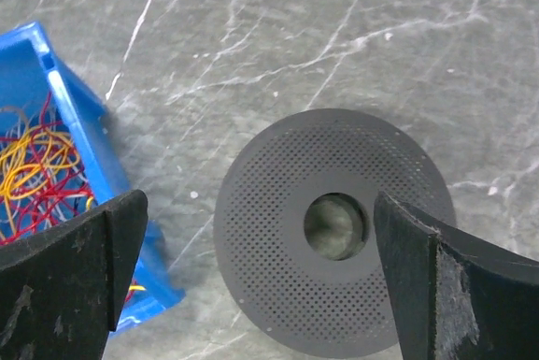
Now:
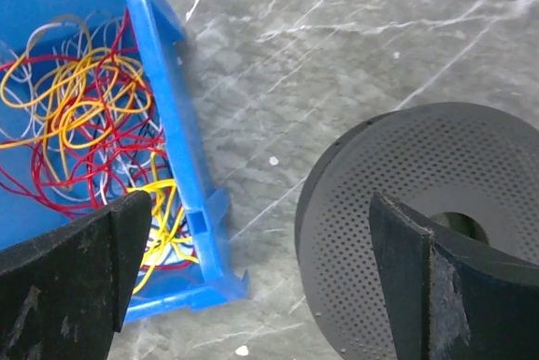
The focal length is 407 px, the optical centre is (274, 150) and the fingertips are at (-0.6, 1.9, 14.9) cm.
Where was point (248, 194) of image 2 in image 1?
[177, 226]
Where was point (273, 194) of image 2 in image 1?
[198, 223]
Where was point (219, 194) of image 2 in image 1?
[153, 229]
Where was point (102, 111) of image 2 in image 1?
[39, 171]
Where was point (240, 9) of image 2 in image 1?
[148, 84]
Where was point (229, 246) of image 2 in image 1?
[168, 275]
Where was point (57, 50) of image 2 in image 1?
[1, 136]
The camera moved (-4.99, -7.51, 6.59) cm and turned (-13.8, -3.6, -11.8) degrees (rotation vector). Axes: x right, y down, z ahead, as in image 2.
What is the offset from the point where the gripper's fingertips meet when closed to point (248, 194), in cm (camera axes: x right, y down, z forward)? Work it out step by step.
In image 1: (177, 226)
Lens distortion: small
With the camera's turn undone = (177, 226) rotated by (13.8, 3.6, 11.8) degrees = (201, 109)
Disparity in y = 109 - 194 = -85 px
Pixels from centre = 109 - 150 = -41 px
Depth = (focal length · move down - pixels from centre · move ahead) / disparity = (407 · (-7.51) - (-41) · 6.59) / (-85) = (-3056.57 - (-270.19)) / (-85) = -2786.38 / (-85) = 32.8 cm
Right of the camera = (x - centre x) · depth / focal length = (248 - 274) · 32.8 / 407 = -2.1 cm
Down from the camera = (y - centre y) · depth / focal length = (194 - 150) · 32.8 / 407 = 3.5 cm
Offset = (right, down, depth) - fingertips = (-2.1, 3.5, 32.8) - (-0.6, 1.9, 14.9) = (-1.5, 1.6, 17.9) cm
Is that point where the fingertips would close? no
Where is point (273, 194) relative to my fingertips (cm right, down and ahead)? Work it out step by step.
In image 1: (198, 223)
Lens distortion: small
With the camera's turn undone = (198, 223) rotated by (13.8, 3.6, 11.8) degrees = (222, 110)
Disparity in y = 110 - 194 = -84 px
Pixels from centre = 110 - 150 = -40 px
Depth = (focal length · move down - pixels from centre · move ahead) / disparity = (407 · (-7.51) - (-40) · 6.59) / (-84) = (-3056.57 - (-263.6)) / (-84) = -2792.97 / (-84) = 33.2 cm
Right of the camera = (x - centre x) · depth / focal length = (273 - 274) · 33.2 / 407 = -0.1 cm
Down from the camera = (y - centre y) · depth / focal length = (194 - 150) · 33.2 / 407 = 3.6 cm
Offset = (right, down, depth) - fingertips = (-0.1, 3.6, 33.2) - (-0.6, 1.9, 14.9) = (0.5, 1.7, 18.3) cm
Is that point where the fingertips would close? no
